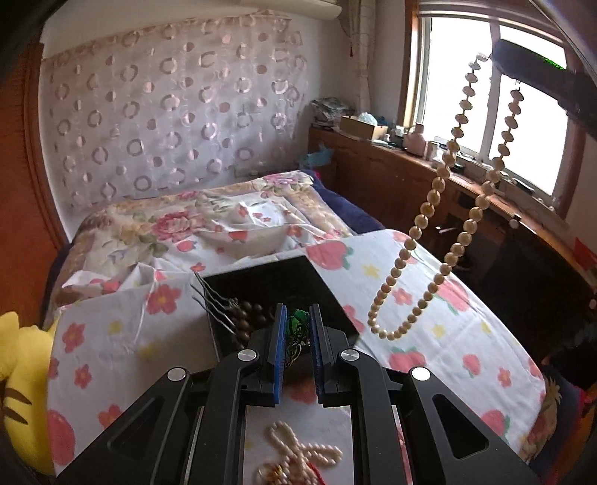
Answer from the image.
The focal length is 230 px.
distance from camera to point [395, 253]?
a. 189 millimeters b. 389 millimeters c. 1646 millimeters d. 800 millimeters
b
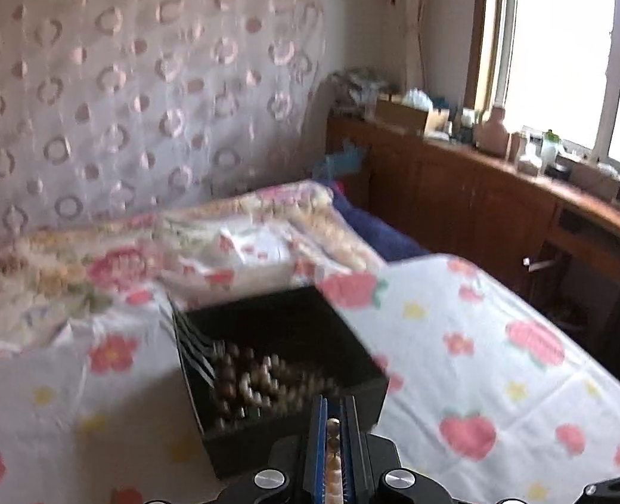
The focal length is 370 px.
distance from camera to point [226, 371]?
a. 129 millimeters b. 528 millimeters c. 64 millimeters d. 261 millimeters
d
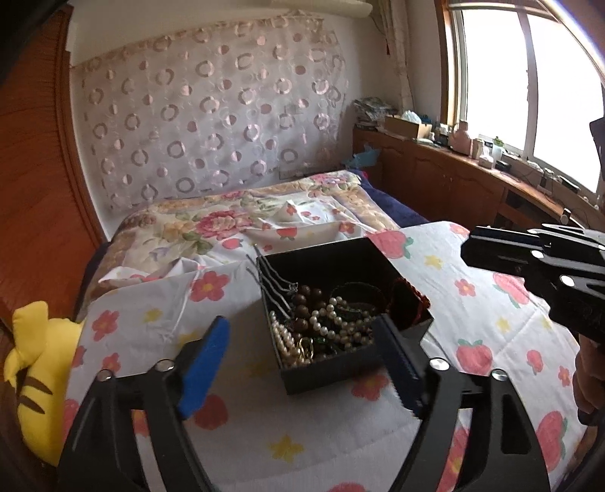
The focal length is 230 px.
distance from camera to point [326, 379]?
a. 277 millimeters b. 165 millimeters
b
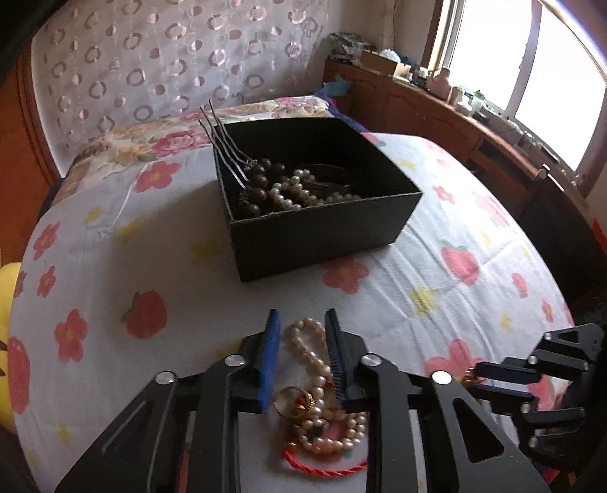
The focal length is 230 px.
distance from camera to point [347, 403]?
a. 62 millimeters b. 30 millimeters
a
